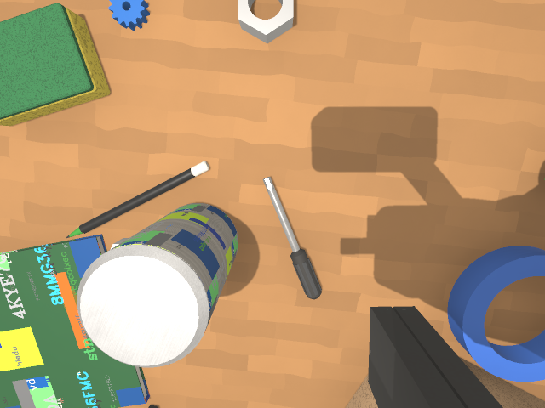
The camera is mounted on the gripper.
How far into the scene is the spot at pixel 295,214, counting from the camera, in cm? Round it.
Answer:
27 cm.
Along the viewing direction, how far away is the spot at pixel 91,108, in cm? Round it.
Answer:
26 cm.
How much distance separates the camera from the book at 55,334, in cm? Round it.
Answer:
29 cm.
Given the gear at 131,14 and the can at 158,286, return the one closer to the camera.
Answer:
The can.
Estimate how far the book at 55,334 lies from the nut at 265,26 in the physical scene. (Unit: cm) Round it.
Answer:
31 cm.
I'd like to know which is nearer the camera: the screwdriver at 296,252 or the nut at 265,26.
Answer:
The nut.
